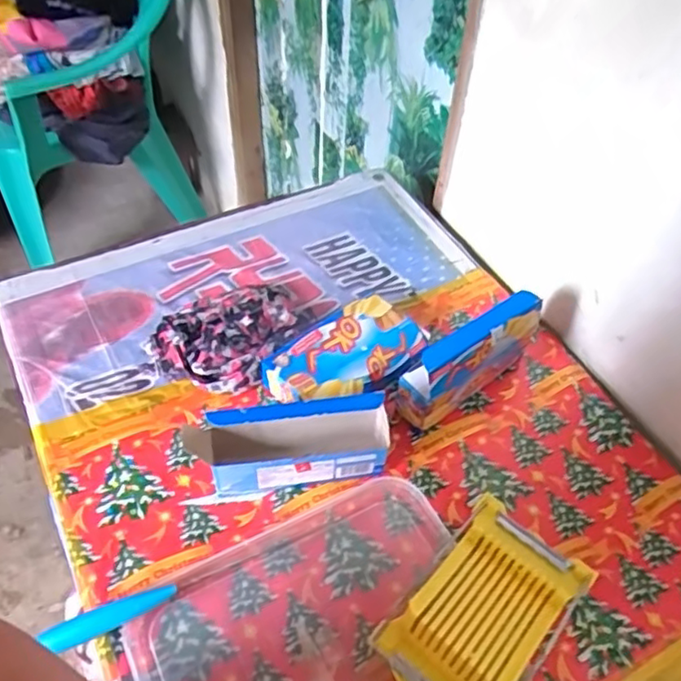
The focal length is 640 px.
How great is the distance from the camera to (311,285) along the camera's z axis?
84.8 centimetres

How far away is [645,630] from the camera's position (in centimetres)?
58.4

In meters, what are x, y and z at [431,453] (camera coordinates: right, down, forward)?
(0.100, 0.124, 0.697)

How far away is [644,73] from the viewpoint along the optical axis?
2.011 ft

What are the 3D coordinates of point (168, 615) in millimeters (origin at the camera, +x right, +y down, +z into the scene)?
(-157, 250, 575)

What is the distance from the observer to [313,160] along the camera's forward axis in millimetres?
1517

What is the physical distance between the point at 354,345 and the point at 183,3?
137.8 centimetres

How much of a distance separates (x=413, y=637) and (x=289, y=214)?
0.602 m

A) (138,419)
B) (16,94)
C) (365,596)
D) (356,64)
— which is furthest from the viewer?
(16,94)

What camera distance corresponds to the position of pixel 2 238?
1783 mm

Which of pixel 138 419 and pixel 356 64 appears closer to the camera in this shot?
pixel 138 419

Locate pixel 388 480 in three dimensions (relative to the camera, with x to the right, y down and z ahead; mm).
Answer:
(51, 148, 666)

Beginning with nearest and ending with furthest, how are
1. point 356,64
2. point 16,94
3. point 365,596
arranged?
point 365,596
point 356,64
point 16,94

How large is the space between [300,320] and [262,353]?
0.255ft

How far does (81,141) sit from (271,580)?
123.7 cm

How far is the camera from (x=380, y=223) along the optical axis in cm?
94.5

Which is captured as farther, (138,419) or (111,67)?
(111,67)

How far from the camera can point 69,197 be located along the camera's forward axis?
198.2 cm

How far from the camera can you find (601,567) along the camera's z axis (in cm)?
62.1

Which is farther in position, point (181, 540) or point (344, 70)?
point (344, 70)

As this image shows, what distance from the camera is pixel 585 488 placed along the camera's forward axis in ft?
2.220

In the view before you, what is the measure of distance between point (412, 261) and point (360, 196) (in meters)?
0.150

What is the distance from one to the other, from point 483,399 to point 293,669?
36.1 cm
